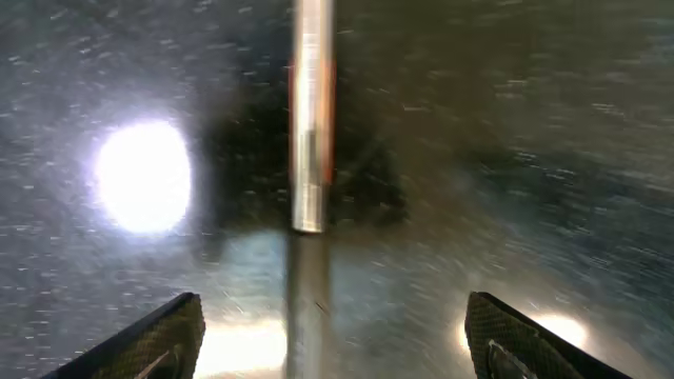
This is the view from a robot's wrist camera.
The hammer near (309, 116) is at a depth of 9.8 centimetres.
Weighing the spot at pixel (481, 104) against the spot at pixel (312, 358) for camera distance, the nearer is the spot at pixel (481, 104).
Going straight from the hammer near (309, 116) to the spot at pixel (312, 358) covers 8.8 centimetres.
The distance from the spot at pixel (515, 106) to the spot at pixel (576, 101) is 2.1 centimetres.
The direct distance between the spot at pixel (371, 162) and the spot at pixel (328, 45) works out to 3.6 centimetres.
